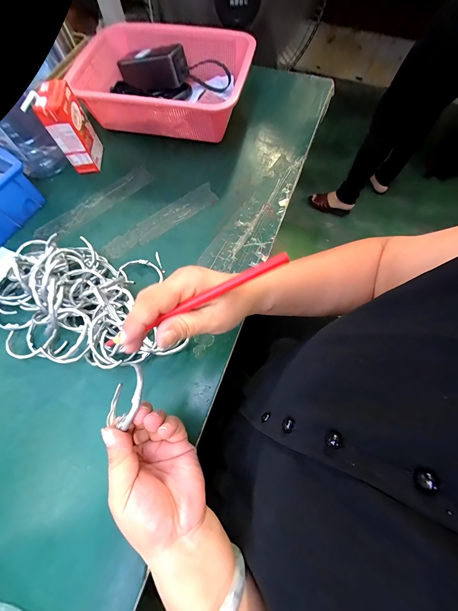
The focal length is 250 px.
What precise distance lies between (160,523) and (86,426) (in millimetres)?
167

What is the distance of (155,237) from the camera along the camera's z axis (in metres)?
0.392

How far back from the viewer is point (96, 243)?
0.388m

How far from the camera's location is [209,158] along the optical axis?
0.444 meters

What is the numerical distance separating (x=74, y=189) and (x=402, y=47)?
5.609 feet

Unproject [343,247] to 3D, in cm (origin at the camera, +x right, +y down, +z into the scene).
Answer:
(13.9, -7.0, 30.2)

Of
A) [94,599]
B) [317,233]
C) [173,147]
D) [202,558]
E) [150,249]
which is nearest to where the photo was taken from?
[202,558]

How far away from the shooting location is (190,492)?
20.2 cm

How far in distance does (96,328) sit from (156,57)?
48.4 cm

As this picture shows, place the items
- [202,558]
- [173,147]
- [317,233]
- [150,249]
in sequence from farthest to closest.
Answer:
[317,233], [173,147], [150,249], [202,558]

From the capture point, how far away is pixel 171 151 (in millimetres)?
454

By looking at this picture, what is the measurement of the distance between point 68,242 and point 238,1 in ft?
1.870

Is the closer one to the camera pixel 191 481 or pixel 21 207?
pixel 191 481

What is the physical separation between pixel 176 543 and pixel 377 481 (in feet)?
0.509

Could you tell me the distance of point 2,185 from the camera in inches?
14.21

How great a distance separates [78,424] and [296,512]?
0.866ft

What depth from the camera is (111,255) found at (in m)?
0.385

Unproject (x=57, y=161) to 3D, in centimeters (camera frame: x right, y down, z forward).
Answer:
(-31.2, -26.3, 45.4)

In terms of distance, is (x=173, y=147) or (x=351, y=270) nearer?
(x=351, y=270)

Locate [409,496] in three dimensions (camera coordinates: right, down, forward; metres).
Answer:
(0.095, 0.100, 0.131)

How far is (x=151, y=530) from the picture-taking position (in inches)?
7.22

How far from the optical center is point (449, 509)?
122 millimetres

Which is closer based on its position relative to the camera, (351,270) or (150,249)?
(351,270)
